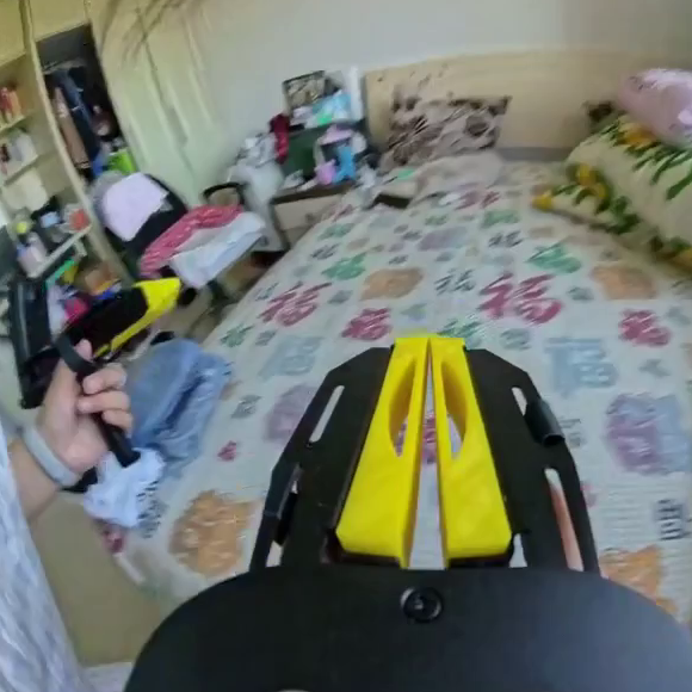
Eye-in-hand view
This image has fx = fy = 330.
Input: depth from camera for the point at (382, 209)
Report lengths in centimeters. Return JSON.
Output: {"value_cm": 145.3}
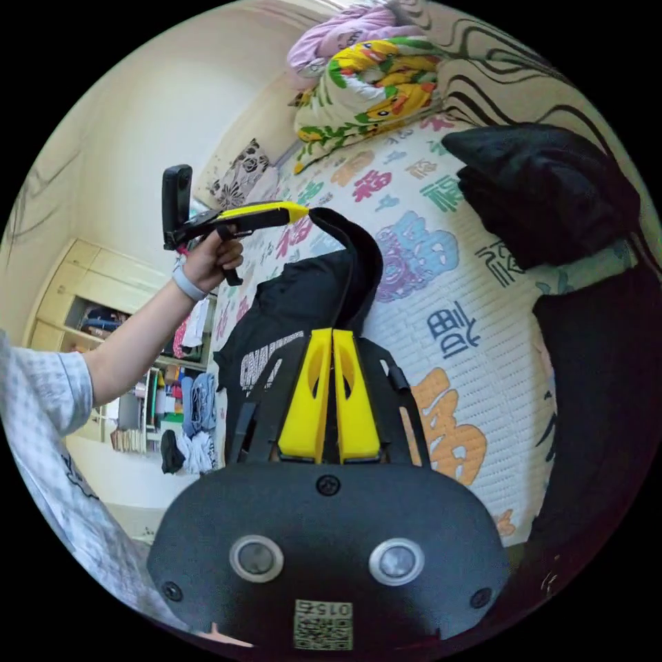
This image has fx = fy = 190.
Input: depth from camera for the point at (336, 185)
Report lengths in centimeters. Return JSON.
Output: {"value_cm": 53.2}
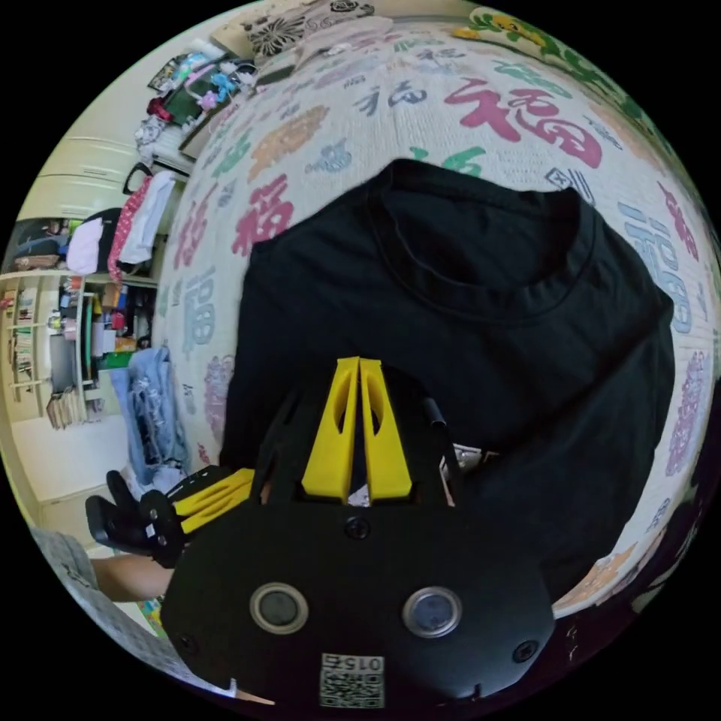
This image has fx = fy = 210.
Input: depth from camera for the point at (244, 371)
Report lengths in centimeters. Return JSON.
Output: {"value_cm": 25.5}
